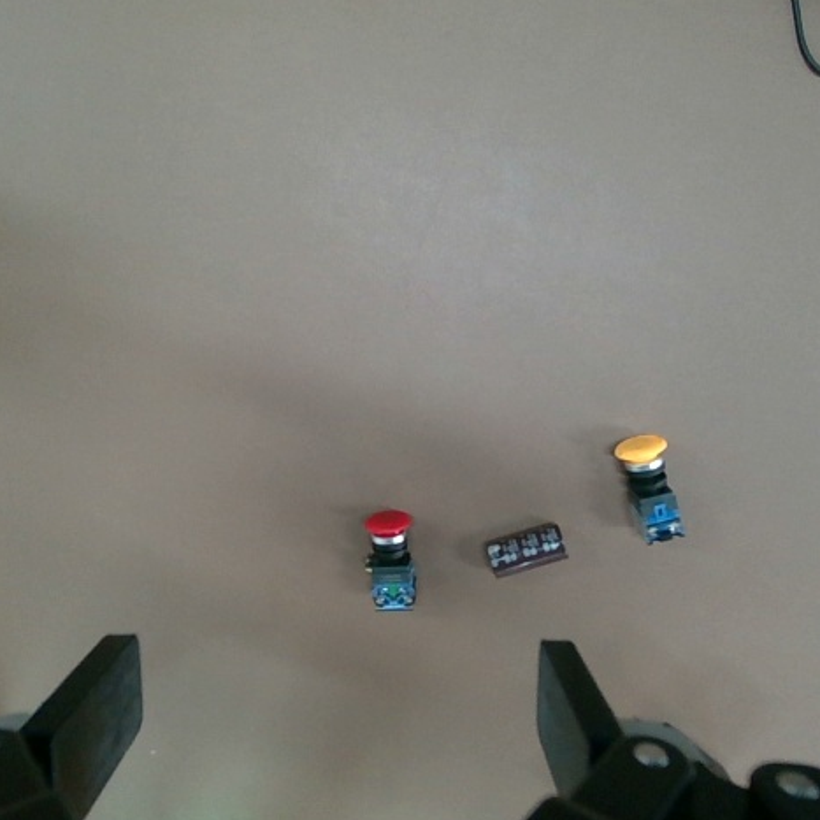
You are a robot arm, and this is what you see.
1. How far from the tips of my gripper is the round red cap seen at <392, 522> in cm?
Approx. 39.5 centimeters
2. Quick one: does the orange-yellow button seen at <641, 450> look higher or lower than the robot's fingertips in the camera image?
Higher
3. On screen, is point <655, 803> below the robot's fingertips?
Yes
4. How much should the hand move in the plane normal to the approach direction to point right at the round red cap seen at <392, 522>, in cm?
Right by 1.6 centimeters, down by 7.7 centimeters
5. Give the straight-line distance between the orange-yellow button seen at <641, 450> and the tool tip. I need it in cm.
Approx. 41.3 centimeters
